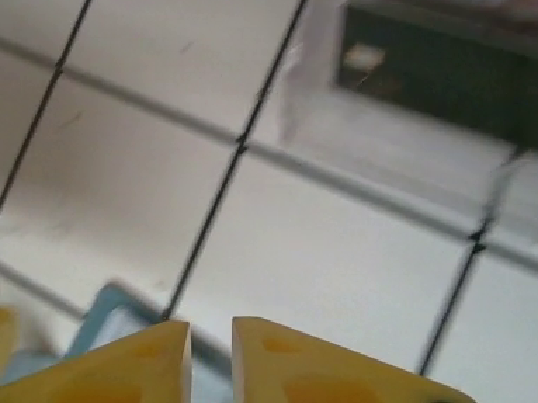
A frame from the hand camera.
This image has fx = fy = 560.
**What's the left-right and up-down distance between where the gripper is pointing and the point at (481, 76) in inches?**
Right 4 in, up 0 in

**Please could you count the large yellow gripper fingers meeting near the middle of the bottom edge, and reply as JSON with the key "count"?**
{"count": 2}

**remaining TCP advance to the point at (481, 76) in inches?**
4 in

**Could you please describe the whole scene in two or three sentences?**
This is a blurry close view of a white tiled surface with dark lines between the tiles. A clear, box-like object with a dark green rectangle is at the upper right, and a teal-edged object is partly visible at the lower left. Yellow gripper fingers show along the bottom edge.

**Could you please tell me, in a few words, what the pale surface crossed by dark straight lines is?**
A white tiled surface

